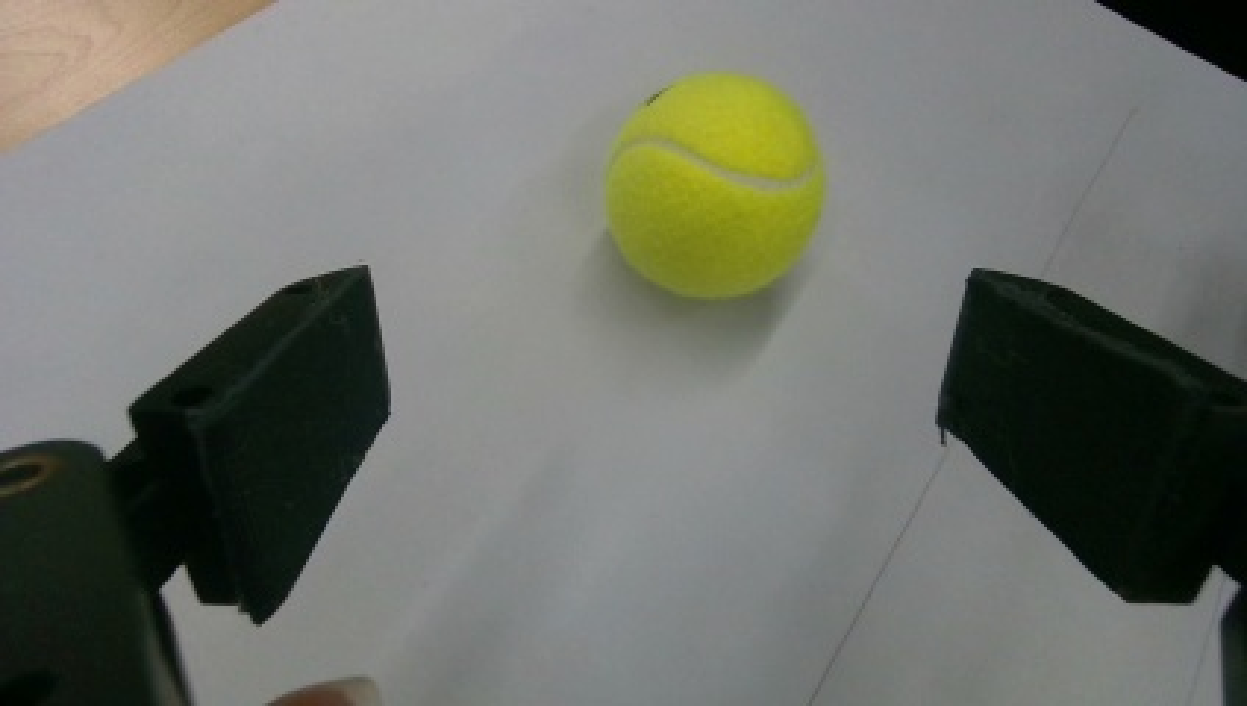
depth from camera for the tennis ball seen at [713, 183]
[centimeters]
16.8 centimeters.

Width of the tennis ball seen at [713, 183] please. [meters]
0.063 meters.

